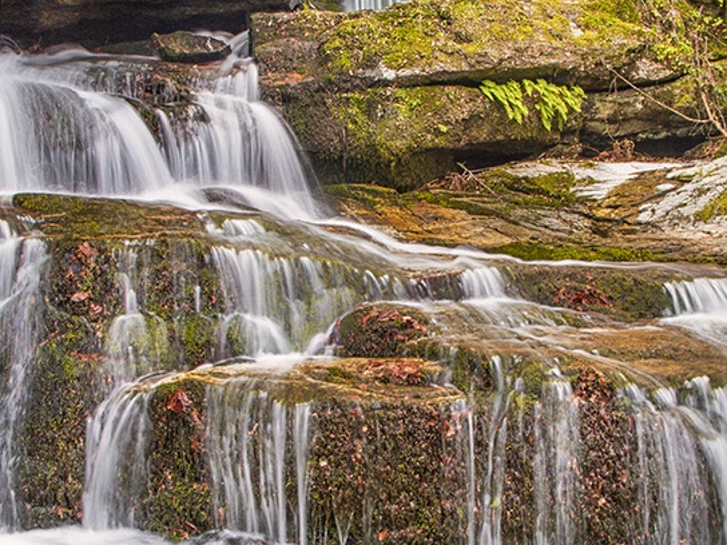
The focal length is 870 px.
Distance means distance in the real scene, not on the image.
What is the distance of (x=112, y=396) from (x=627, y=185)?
6716mm

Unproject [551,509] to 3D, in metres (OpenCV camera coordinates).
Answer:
(1.12, 1.42, 5.05)

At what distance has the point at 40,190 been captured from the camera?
31.4ft

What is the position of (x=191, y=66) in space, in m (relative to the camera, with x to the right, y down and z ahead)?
(-2.25, -2.72, 11.81)

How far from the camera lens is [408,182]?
10.8 m

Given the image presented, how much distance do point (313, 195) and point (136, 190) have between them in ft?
6.60

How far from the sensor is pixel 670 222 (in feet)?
30.3

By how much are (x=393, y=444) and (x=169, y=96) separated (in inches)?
274

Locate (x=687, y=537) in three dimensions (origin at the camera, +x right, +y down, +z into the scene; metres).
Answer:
(1.94, 1.58, 4.99)

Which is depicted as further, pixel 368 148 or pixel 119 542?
pixel 368 148

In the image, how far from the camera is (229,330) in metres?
6.74

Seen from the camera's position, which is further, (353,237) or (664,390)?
(353,237)

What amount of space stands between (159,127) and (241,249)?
3.78m

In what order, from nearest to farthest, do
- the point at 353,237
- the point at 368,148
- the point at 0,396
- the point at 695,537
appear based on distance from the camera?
the point at 695,537 < the point at 0,396 < the point at 353,237 < the point at 368,148

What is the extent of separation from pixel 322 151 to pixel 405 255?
2.60 meters

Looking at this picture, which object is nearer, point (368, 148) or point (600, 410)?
point (600, 410)

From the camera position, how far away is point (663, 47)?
37.3 ft

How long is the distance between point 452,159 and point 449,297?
379 centimetres

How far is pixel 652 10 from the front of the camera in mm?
11725

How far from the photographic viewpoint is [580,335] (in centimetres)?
613

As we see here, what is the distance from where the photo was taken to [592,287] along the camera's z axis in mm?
7371

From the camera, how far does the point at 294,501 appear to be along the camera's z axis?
5.19 meters

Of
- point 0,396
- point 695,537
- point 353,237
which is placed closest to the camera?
point 695,537
